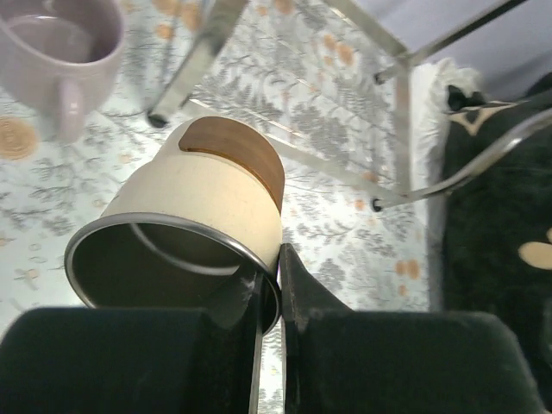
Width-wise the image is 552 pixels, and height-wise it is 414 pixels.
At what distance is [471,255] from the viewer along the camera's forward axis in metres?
0.584

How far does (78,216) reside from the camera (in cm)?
31.2

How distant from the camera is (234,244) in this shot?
0.108 metres

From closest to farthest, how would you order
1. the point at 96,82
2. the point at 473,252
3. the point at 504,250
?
1. the point at 96,82
2. the point at 504,250
3. the point at 473,252

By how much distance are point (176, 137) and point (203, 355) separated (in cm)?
11.9

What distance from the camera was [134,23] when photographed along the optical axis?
1.231 ft

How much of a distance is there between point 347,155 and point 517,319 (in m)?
0.364

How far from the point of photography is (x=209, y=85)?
1.381 ft

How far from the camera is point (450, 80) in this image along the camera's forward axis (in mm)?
784

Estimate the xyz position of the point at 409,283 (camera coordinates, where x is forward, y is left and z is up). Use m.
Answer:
(0.602, -0.236, -0.129)

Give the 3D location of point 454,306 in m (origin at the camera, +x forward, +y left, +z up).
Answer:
(0.605, -0.321, -0.173)

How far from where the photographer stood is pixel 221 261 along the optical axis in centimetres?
16.7

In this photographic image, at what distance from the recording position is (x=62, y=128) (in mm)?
264

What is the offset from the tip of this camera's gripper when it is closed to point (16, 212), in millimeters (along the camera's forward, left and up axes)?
(135, 221, 18)

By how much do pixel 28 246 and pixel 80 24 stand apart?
0.218m

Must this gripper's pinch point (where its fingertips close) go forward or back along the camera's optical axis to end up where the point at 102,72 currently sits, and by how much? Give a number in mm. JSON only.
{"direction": "forward", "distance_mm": 124}

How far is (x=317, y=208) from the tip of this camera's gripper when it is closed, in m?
0.355

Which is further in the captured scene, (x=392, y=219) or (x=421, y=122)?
(x=421, y=122)

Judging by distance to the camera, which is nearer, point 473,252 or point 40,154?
point 40,154

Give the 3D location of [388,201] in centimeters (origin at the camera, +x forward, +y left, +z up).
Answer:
(52.3, -17.3, 1.6)

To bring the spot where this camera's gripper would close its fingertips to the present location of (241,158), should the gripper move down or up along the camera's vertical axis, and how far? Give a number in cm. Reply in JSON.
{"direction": "up", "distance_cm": 4.0}

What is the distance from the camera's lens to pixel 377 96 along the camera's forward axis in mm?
641

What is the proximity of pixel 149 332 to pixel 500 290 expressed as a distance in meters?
0.631

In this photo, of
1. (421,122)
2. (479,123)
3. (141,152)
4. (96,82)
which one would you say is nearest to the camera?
(96,82)

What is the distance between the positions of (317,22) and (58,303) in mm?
558

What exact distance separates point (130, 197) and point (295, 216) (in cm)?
36.4
